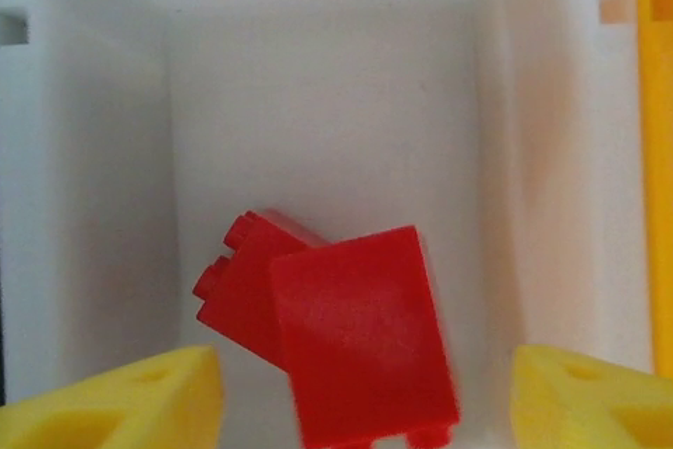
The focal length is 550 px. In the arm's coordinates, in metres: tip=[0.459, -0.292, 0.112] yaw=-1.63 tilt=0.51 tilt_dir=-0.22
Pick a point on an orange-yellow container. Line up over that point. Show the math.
Orange-yellow container: at (663, 180)
Where the gripper would land: (358, 348)
Gap right in the picture: about 0.057 m
Gap up in the picture: about 0.032 m
Picture right, in the arm's axes = (cos(yaw), sin(yaw)) = (cos(-1.63), sin(-1.63)) = (-0.059, -0.998)
Picture up, in the arm's axes = (-sin(yaw), cos(yaw)) = (0.998, -0.059)
Move = gap right * picture right + gap up * picture up = 0.057 * (-0.059, -0.998) + 0.032 * (0.998, -0.059) = (0.029, -0.059) m
Goal = tip + move = (0.459, -0.292) + (0.029, -0.059) = (0.488, -0.351) m
Distance to move = sqrt(0.029^2 + (-0.059)^2) = 0.066 m
Lined up before moving (within 0.02 m)? 0.066 >= 0.02, so no
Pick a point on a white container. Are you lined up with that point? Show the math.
White container: at (89, 180)
Where the gripper would land: (358, 348)
Gap right in the picture: about -0.055 m
Gap up in the picture: about 0.033 m
Picture right, in the arm's axes = (cos(yaw), sin(yaw)) = (cos(-1.63), sin(-1.63)) = (-0.059, -0.998)
Picture up, in the arm's axes = (-sin(yaw), cos(yaw)) = (0.998, -0.059)
Move = gap right * picture right + gap up * picture up = -0.055 * (-0.059, -0.998) + 0.033 * (0.998, -0.059) = (0.036, 0.053) m
Goal = tip + move = (0.459, -0.292) + (0.036, 0.053) = (0.495, -0.239) m
Distance to move = sqrt(0.036^2 + 0.053^2) = 0.064 m
Lined up (within 0.02 m)? 0.064 >= 0.02, so no
